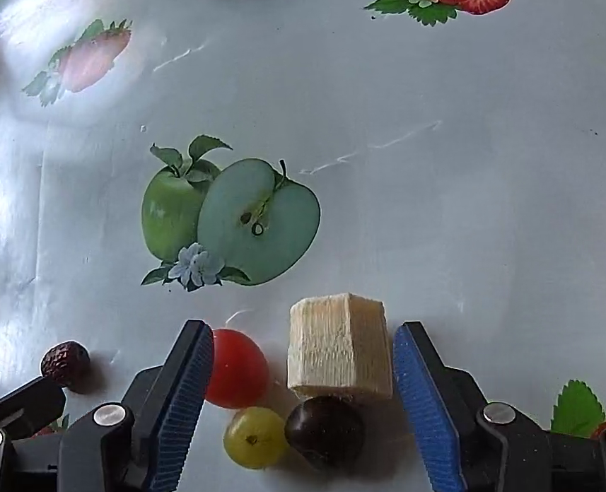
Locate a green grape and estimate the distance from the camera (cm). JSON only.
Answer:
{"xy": [254, 439], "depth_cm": 13.8}

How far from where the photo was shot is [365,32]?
0.219 m

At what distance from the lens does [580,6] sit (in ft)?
0.612

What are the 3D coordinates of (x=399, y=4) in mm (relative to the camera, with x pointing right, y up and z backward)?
(56, 139, -219)

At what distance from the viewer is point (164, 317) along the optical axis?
193 mm

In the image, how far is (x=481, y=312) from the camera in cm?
15.3

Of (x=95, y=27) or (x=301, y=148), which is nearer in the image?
(x=301, y=148)

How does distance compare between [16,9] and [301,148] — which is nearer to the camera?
[301,148]

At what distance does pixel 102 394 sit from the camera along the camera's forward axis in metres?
0.187

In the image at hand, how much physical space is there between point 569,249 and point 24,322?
281 mm

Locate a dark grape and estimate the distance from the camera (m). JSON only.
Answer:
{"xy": [325, 431], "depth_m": 0.136}

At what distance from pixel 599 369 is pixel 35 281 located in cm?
28.3

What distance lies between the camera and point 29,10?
304 mm

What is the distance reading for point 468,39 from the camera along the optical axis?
0.199m

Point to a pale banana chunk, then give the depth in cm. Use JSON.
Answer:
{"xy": [339, 353], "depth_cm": 13.6}

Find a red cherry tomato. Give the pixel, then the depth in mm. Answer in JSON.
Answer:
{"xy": [236, 367], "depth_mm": 153}

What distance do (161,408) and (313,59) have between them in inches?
7.75

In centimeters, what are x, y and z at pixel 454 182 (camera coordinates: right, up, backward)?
(6.5, 2.6, -17.6)

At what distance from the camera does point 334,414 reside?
13.8 cm

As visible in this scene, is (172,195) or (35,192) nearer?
(172,195)

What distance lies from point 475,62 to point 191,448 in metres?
0.223
